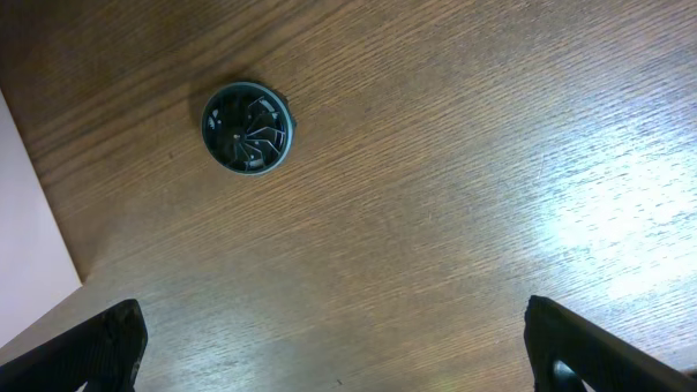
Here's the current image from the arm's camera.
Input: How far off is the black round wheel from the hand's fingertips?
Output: 13.9 cm
